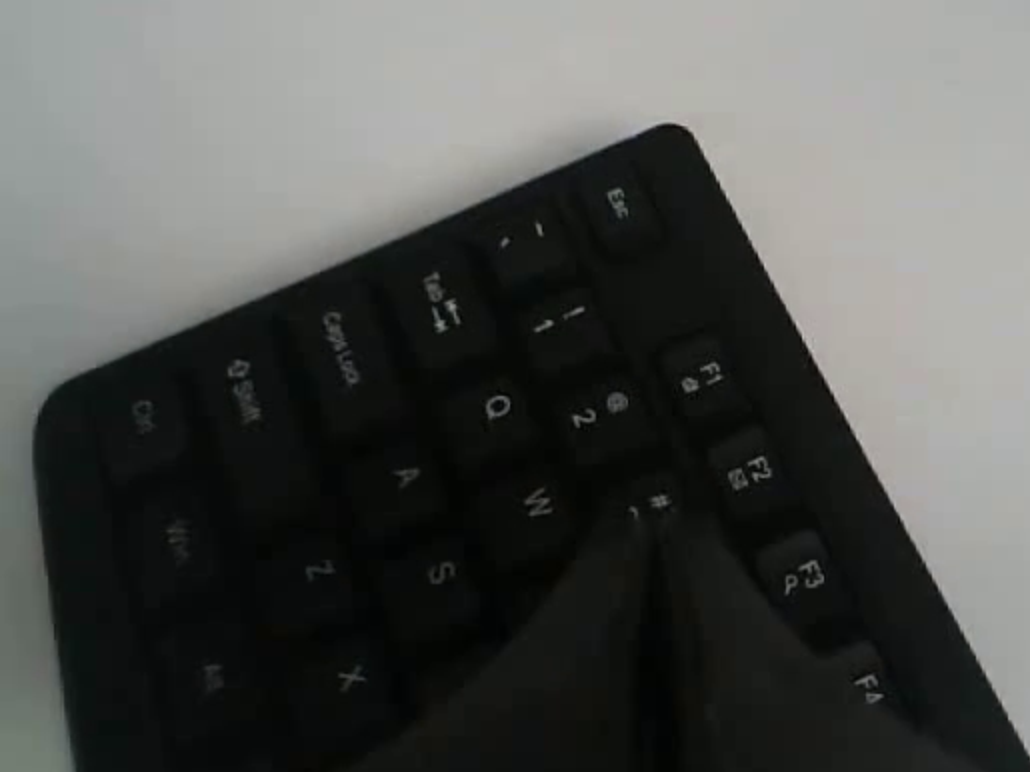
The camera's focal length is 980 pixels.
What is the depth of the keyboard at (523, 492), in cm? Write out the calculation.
Real size ≈ 14.7 cm
Edges: (45, 541), (865, 457)
Apparent size = √((865 − 45)² + (541 − 457)²) = 824 px
Depth = focal length × real size ÷ apparent size = 980 × 14.7 ÷ 824 = 17.5 cm
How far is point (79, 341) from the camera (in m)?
0.20
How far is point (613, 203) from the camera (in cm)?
18.9
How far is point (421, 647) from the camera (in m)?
0.16
